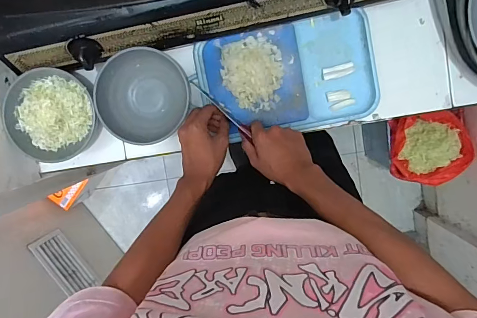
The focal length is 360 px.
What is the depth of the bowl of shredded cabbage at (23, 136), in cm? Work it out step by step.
Edge pixels: (2, 116), (97, 116)
Real span ≈ 16.9 cm
Span in the image = 97 - 2 = 95 px
Depth = focal length * real span / span in the image = 360 * 16.9 / 95 = 64.0 cm
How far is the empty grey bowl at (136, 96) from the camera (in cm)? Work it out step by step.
Edge pixels: (142, 47), (142, 145)
Real span ≈ 17.6 cm
Span in the image = 145 - 47 = 98 px
Depth = focal length * real span / span in the image = 360 * 17.6 / 98 = 64.7 cm
